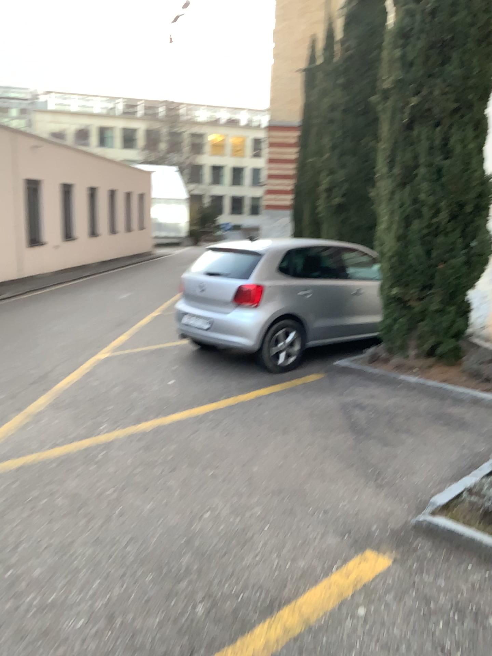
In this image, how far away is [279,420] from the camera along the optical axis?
469 cm

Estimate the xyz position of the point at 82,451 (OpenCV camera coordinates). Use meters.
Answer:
(-1.17, 0.93, 3.93)

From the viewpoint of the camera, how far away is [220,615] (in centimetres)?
225

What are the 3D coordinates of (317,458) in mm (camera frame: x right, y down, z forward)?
(514, 974, 3873)

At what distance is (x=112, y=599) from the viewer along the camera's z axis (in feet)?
7.72

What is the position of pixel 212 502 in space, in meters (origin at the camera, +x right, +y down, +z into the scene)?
(-0.19, 1.06, 3.21)

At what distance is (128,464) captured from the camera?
12.2ft

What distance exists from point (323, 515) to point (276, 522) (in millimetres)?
277

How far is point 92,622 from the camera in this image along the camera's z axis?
2.21m

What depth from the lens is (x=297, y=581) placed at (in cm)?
246

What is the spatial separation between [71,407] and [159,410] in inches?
30.4

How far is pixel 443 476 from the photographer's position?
3578 mm

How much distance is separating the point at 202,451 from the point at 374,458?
1223 mm

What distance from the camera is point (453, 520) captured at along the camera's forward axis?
2932mm

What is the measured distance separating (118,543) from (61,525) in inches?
14.7

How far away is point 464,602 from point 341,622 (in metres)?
0.58

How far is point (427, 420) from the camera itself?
4.75 meters
